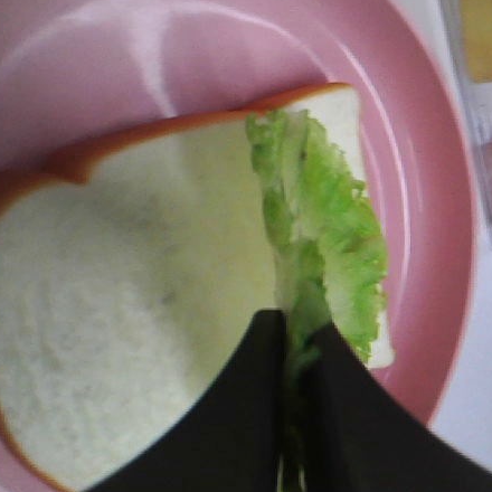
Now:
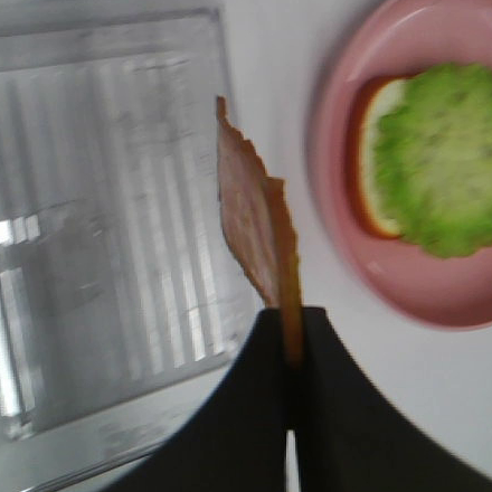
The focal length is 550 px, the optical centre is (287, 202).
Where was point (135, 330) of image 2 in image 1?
out of view
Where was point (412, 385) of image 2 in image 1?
out of view
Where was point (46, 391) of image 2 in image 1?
out of view
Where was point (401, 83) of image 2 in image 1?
[61, 188]
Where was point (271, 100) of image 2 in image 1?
out of view
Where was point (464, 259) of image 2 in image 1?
hidden
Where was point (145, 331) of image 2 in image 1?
out of view
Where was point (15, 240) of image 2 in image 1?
out of view
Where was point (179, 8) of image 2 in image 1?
out of view
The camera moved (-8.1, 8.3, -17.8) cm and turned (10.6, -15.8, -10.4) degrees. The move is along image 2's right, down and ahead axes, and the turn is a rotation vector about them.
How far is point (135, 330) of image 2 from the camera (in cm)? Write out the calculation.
Match in image 1: out of view, so can't triangulate
Estimated depth ≈ 29.2 cm
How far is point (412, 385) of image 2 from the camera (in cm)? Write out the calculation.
Match in image 1: out of view, so can't triangulate
Estimated depth ≈ 36.0 cm
